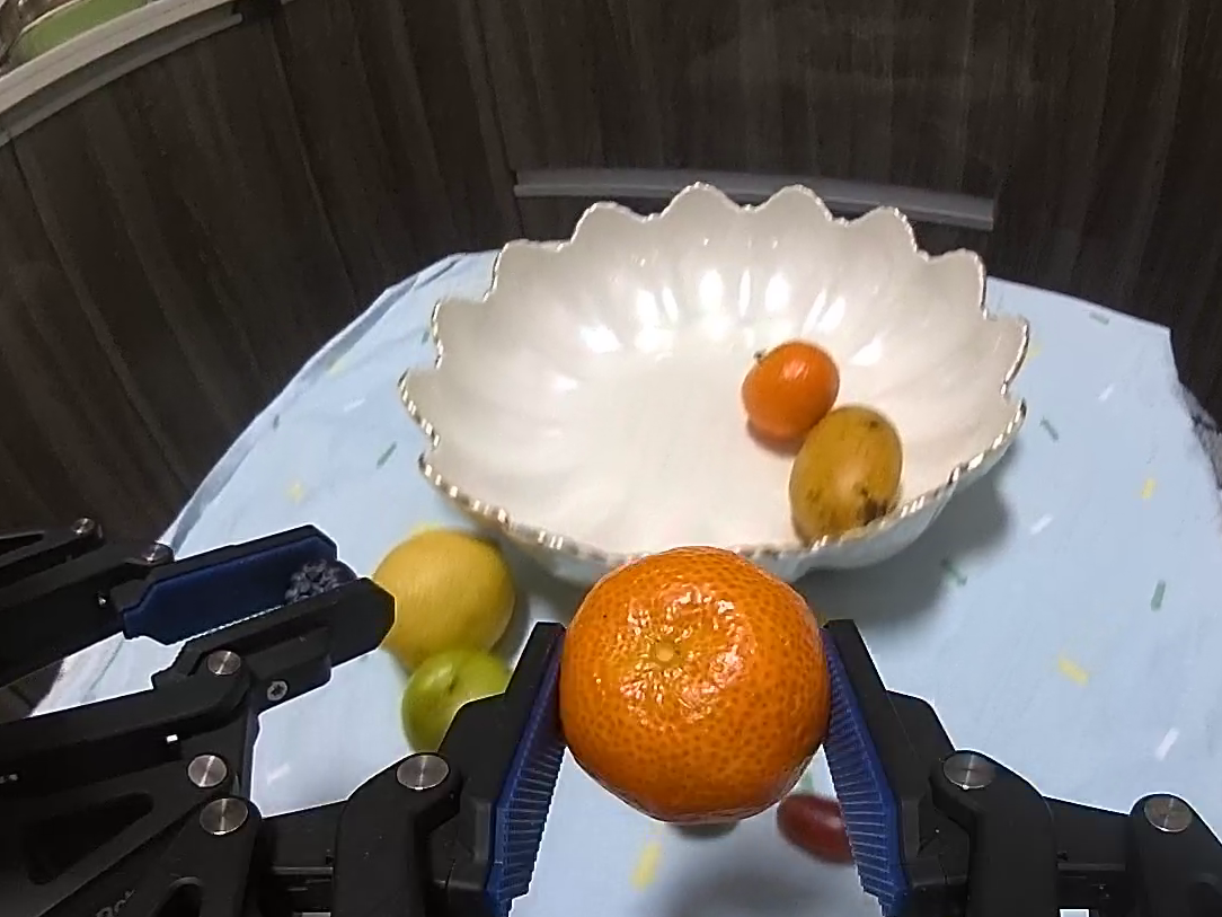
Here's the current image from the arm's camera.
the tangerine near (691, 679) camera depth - 94 millimeters
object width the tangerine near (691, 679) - 41 millimeters
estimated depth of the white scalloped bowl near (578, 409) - 365 millimeters
